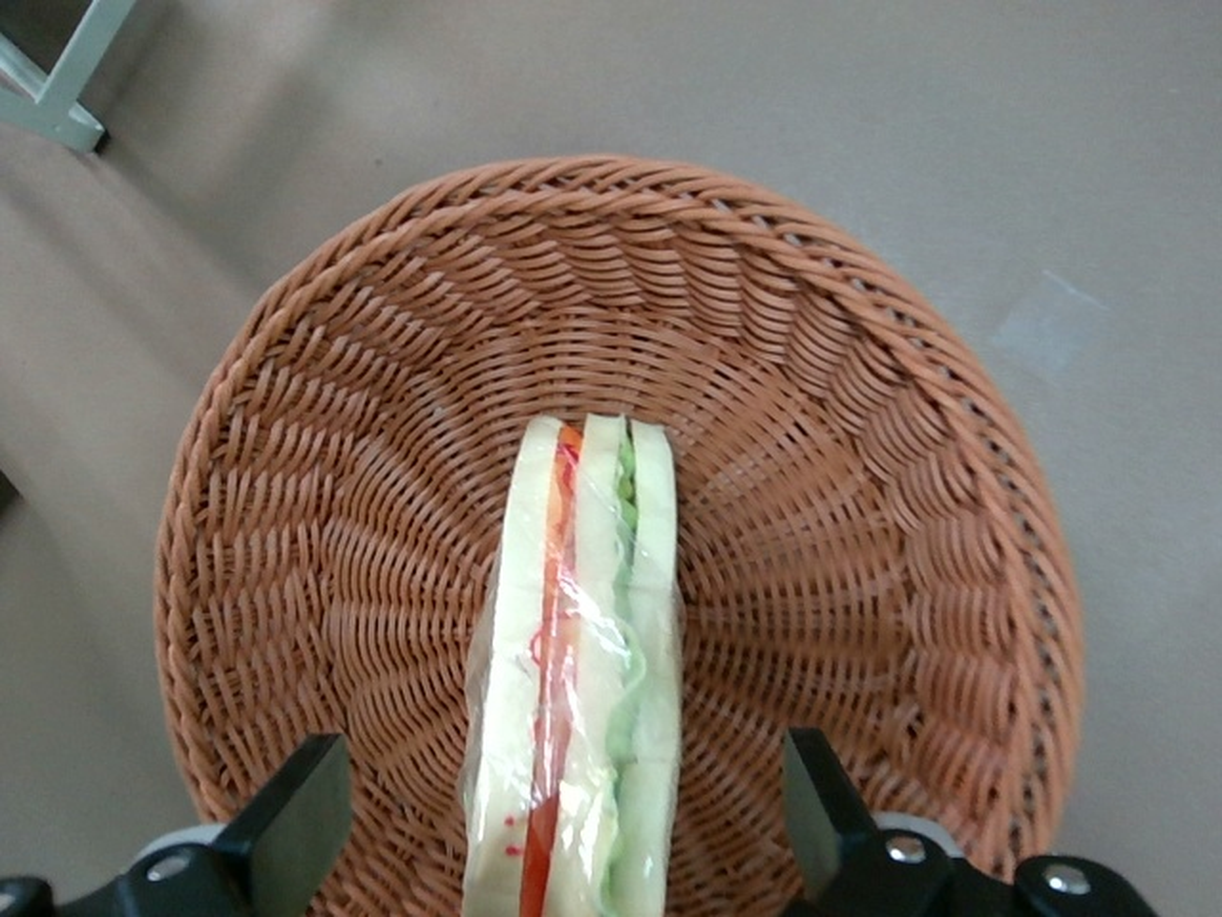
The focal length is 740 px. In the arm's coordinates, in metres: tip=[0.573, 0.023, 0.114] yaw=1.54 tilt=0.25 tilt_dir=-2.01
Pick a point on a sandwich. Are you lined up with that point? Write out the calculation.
Sandwich: at (581, 667)
Going straight down, the gripper lands at: (587, 674)
Gap right in the image ≈ -0.002 m
Gap up in the image ≈ 0.001 m
Image right, in the arm's axes = (cos(yaw), sin(yaw)) = (cos(1.54), sin(1.54)) = (0.031, 1.000)
Image up, in the arm's axes = (-sin(yaw), cos(yaw)) = (-1.000, 0.031)
Move = gap right * image right + gap up * image up = -0.002 * (0.031, 1.000) + 0.001 * (-1.000, 0.031) = (-0.001, -0.002) m
Goal = tip + move = (0.573, 0.023) + (-0.001, -0.002) = (0.572, 0.021) m
Distance to move = sqrt((-0.001)^2 + (-0.002)^2) = 0.002 m
Lined up (within 0.02 m)? 0.002 < 0.02, so yes
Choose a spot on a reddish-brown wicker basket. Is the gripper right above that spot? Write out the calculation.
Reddish-brown wicker basket: at (860, 480)
Going straight down, the gripper lands at: (587, 674)
Gap right in the image ≈ 0.072 m
Gap up in the image ≈ 0.042 m
Image right, in the arm's axes = (cos(yaw), sin(yaw)) = (cos(1.54), sin(1.54)) = (0.031, 1.000)
Image up, in the arm's axes = (-sin(yaw), cos(yaw)) = (-1.000, 0.031)
Move = gap right * image right + gap up * image up = 0.072 * (0.031, 1.000) + 0.042 * (-1.000, 0.031) = (-0.040, 0.073) m
Goal = tip + move = (0.573, 0.023) + (-0.040, 0.073) = (0.533, 0.096) m
Distance to move = sqrt((-0.040)^2 + 0.073^2) = 0.083 m
Lined up (within 0.02 m)? 0.083 >= 0.02, so no
